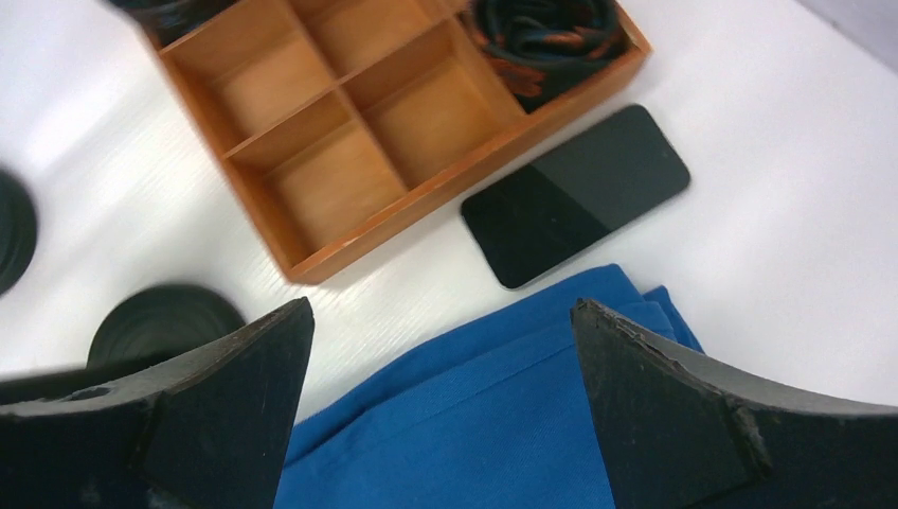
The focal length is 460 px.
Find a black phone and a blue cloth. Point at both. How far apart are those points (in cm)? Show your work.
Black phone: at (606, 177), depth: about 30.7 cm
Blue cloth: at (460, 432), depth: about 27.0 cm
Gap across the image: about 18.5 cm
Depth gap = 30.7 - 27.0 = 3.7 cm
Total distance = sqrt(gap across the image^2 + depth gap^2) = sqrt(18.5^2 + 3.7^2) = 18.9 cm
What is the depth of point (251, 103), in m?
0.332
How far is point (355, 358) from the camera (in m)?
0.312
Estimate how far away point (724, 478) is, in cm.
6.8
